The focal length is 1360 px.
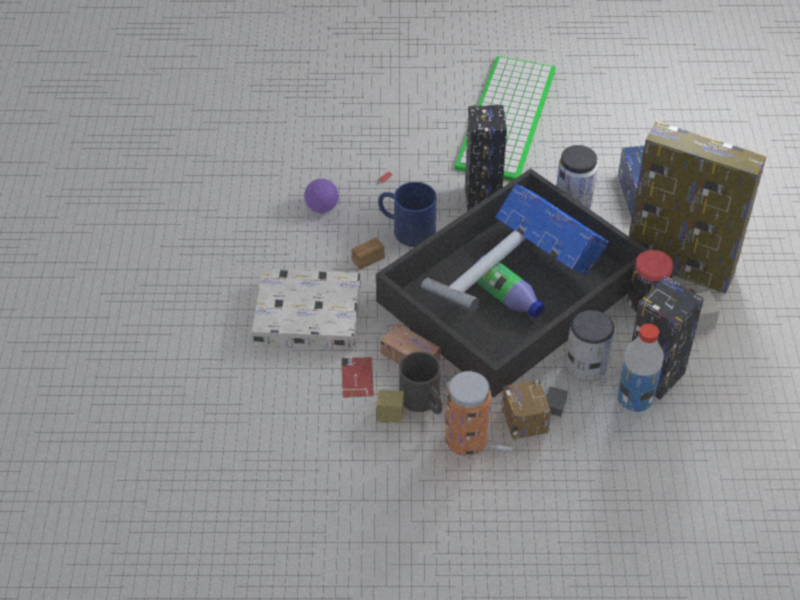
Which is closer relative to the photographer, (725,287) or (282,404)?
(282,404)

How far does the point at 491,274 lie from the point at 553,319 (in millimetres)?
138

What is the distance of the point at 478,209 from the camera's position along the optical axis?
8.319 feet

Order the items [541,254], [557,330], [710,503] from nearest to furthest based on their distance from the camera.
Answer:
1. [710,503]
2. [557,330]
3. [541,254]

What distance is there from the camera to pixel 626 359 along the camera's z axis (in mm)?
2233

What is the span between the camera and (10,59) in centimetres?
294.4

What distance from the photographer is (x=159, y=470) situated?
7.363ft

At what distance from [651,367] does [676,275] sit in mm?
358

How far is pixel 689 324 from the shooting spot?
223.6 centimetres

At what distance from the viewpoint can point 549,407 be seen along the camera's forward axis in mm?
2251

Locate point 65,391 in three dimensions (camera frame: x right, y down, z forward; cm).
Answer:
(-57.6, 15.8, 235.2)

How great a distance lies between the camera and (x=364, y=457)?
2.26 m

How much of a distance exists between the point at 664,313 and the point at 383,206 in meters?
0.63

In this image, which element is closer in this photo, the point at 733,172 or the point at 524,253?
the point at 733,172

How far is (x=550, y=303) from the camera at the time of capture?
8.128 ft

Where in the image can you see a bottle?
(640, 373)

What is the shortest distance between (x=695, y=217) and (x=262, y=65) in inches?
40.77

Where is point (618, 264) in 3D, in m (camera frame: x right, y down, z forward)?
(0.407, -0.066, 2.540)
